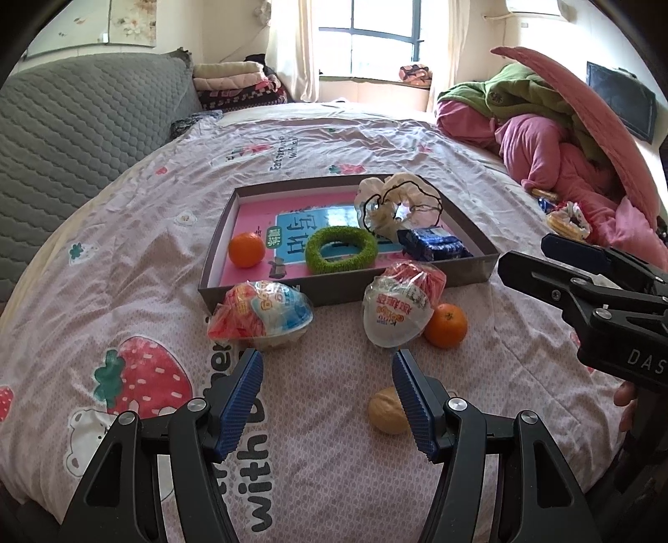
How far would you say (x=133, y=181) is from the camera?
1.588ft

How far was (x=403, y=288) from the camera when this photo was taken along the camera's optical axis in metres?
0.175

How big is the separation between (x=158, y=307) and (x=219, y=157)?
1.533 feet

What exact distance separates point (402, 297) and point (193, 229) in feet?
0.979

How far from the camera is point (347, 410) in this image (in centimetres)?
16.6

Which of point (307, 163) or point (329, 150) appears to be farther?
point (329, 150)

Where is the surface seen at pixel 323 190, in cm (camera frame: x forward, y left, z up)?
(38.8, 1.0, 15.2)

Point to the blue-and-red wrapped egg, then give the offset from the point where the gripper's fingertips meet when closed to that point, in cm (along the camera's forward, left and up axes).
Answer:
[261, 318], offset (3.9, 4.6, 1.3)

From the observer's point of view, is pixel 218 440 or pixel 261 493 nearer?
pixel 218 440

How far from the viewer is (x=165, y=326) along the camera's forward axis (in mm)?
204

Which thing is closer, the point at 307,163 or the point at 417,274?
the point at 417,274

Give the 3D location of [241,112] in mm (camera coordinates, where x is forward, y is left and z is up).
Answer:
(1253, 541, 1068)

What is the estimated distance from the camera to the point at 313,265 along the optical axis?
0.244 meters

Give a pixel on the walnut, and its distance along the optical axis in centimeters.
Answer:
[386, 412], 14.6 centimeters

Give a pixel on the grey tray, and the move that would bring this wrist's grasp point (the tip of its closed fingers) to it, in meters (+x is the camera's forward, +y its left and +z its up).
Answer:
(211, 267), offset (0.111, 0.120, 0.054)

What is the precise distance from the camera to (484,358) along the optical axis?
0.611 feet

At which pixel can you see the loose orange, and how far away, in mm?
(446, 326), 184 mm

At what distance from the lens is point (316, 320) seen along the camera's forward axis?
0.721ft

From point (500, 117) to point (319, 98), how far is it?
2.259 metres

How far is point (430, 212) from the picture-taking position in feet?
0.961

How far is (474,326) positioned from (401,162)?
0.449m

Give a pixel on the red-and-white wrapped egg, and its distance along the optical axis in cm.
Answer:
[399,309], 17.1 cm

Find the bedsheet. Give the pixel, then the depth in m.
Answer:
(125, 259), 0.276 m
